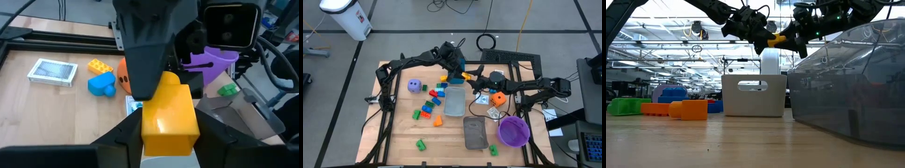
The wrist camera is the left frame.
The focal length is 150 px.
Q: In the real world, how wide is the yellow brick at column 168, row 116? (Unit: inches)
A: 1.2 inches
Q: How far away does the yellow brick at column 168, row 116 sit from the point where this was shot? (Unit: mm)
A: 87 millimetres
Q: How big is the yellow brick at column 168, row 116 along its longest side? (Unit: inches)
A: 2.2 inches
